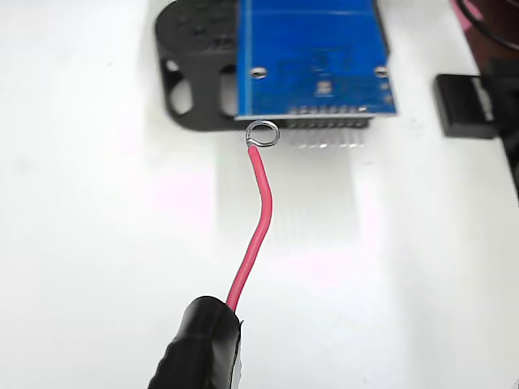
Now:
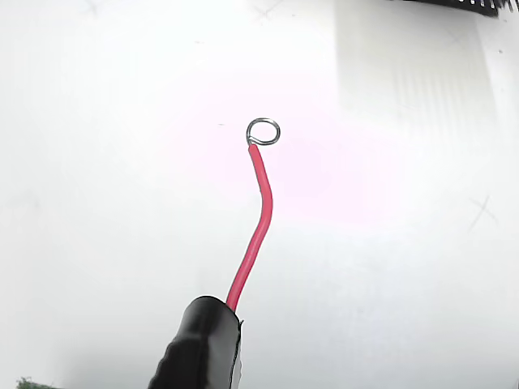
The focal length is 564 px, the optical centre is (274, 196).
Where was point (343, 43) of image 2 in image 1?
[224, 181]
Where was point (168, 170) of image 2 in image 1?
[93, 308]
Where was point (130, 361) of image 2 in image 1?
out of view
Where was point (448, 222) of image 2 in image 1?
[316, 328]
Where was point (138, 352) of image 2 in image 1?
out of view
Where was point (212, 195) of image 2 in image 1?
[127, 326]
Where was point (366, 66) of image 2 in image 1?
[244, 200]
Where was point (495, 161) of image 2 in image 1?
[359, 269]
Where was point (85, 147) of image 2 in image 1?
[31, 292]
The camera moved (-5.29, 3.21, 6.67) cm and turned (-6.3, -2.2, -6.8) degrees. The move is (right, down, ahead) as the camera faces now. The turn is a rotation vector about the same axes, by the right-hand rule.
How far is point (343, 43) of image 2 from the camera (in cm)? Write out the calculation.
Same point in image 1: (224, 181)
Lens distortion: too large to triangulate
Estimated depth ≈ 29.9 cm
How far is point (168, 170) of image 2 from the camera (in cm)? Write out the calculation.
Same point in image 1: (93, 308)
Lens distortion: too large to triangulate
Estimated depth ≈ 26.1 cm
